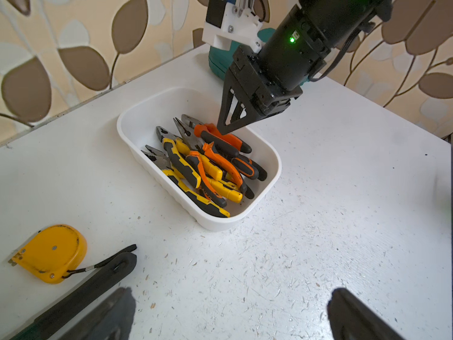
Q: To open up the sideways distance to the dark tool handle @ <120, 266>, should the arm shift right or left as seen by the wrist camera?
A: right
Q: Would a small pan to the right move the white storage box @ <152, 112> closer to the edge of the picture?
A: yes
